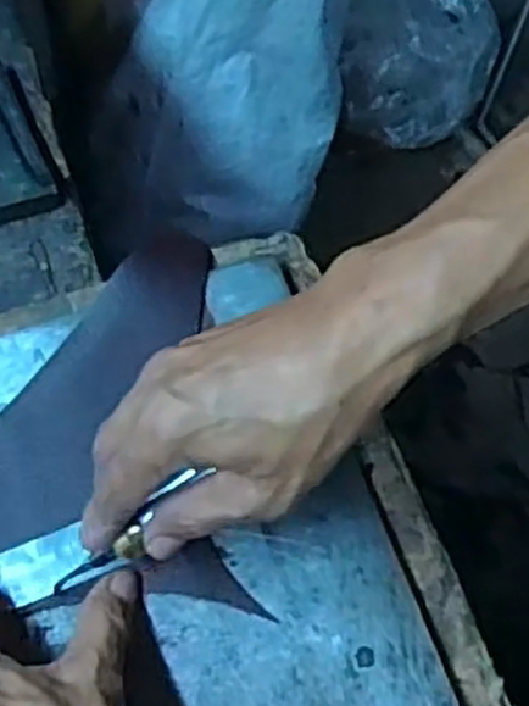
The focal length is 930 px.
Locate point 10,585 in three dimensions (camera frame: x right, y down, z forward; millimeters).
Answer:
(-111, 101, 410)

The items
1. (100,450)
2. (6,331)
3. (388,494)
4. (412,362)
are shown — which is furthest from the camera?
(6,331)

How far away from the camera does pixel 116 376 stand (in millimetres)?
457

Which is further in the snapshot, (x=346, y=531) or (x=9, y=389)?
(x=9, y=389)

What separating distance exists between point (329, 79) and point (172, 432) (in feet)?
3.033

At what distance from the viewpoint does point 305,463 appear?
1.101ft

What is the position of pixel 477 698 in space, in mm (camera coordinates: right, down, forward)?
(84, 136, 386)

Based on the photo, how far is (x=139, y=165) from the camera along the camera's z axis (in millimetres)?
1185

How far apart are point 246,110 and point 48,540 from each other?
2.682 feet

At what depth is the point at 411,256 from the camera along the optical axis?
13.06 inches

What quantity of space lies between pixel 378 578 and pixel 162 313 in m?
0.166

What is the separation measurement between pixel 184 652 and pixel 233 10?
84.0 centimetres

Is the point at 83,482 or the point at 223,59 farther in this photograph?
the point at 223,59

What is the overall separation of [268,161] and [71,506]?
2.760 ft

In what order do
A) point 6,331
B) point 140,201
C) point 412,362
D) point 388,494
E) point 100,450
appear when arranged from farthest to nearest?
point 140,201 > point 6,331 > point 388,494 > point 100,450 > point 412,362

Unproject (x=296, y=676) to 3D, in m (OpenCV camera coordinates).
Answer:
(0.013, 0.130, 0.388)

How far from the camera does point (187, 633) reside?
0.398 m

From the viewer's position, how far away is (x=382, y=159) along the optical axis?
5.742ft

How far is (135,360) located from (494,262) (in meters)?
0.201

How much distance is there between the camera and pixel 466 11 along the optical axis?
1.549 meters

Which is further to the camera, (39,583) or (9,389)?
(9,389)

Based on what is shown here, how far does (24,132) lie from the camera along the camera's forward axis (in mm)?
595

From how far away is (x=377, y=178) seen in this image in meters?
1.778
